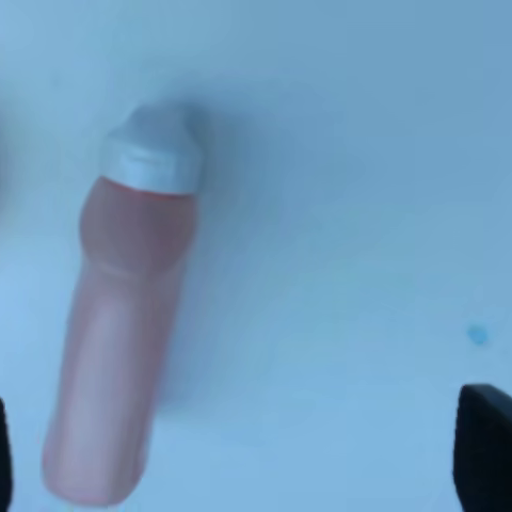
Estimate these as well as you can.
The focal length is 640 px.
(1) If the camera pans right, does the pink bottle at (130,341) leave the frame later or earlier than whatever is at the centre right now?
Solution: Earlier
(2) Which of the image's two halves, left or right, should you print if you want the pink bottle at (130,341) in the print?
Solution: Left
